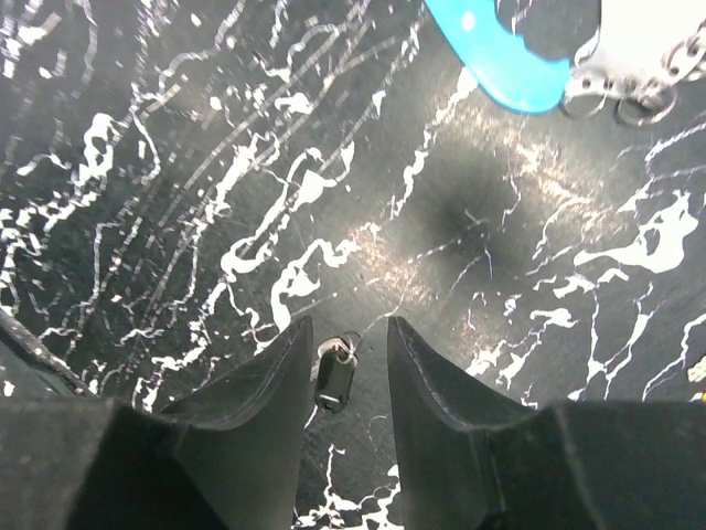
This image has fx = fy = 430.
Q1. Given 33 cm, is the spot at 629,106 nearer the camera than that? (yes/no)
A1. yes

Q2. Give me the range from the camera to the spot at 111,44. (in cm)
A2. Judging by eye, the spot at 111,44 is 27.7 cm from the camera.

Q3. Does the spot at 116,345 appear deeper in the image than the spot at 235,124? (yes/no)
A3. yes

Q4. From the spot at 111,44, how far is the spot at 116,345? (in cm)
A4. The vector from the spot at 111,44 to the spot at 116,345 has a length of 21.5 cm.

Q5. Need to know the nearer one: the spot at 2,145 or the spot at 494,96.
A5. Out of the spot at 2,145 and the spot at 494,96, closest to the camera is the spot at 494,96.

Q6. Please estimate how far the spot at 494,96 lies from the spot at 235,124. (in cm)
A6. Taking depth into account, the spot at 494,96 and the spot at 235,124 are 15.2 cm apart.

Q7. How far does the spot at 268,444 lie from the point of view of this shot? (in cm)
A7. The distance between the camera and the spot at 268,444 comes out to 6.4 cm.

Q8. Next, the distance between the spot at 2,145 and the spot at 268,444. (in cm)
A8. The estimated distance from the spot at 268,444 to the spot at 2,145 is 38.0 cm.

